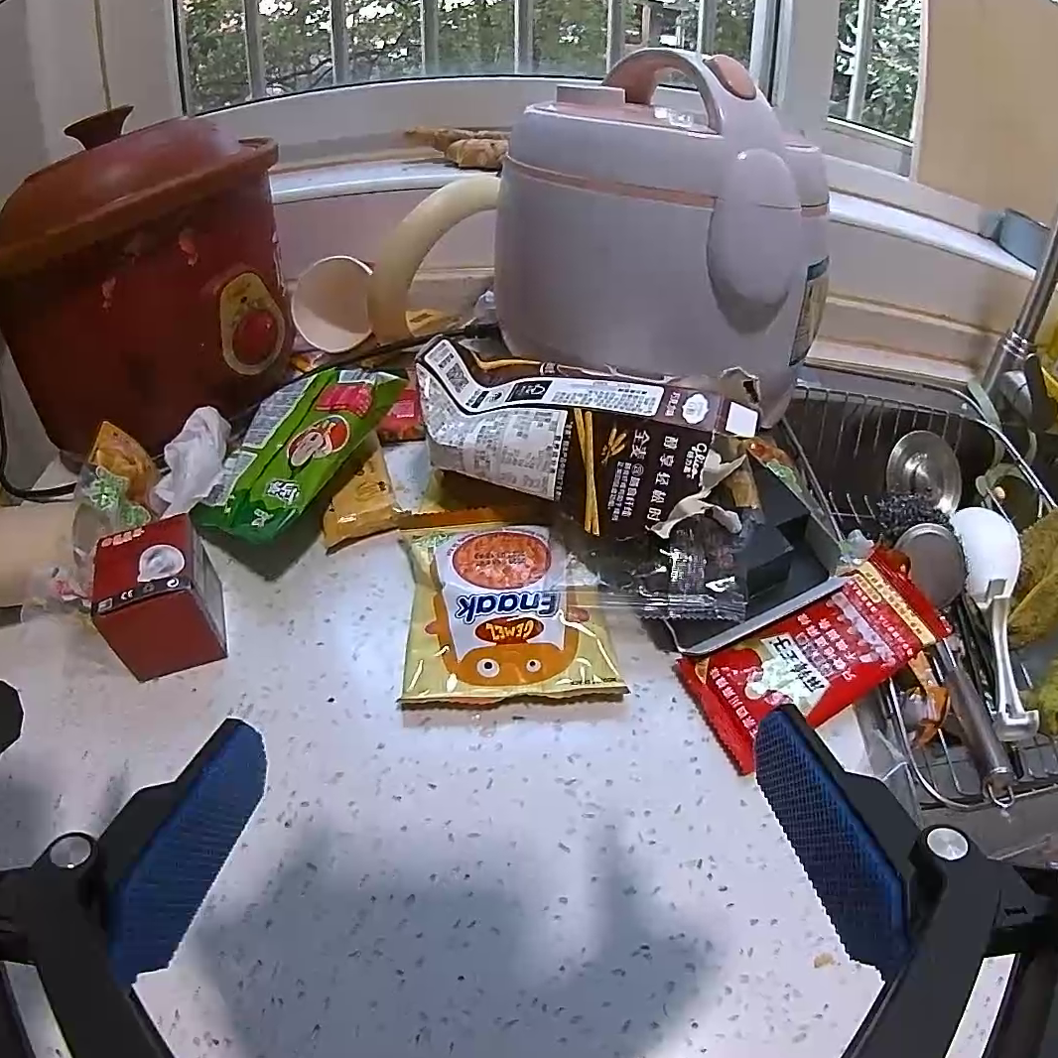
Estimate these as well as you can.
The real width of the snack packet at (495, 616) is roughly 8.2 centimetres.
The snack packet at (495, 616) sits 26.0 centimetres from the camera.
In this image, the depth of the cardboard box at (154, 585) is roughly 22.5 centimetres.
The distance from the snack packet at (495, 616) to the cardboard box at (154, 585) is 14.8 centimetres.
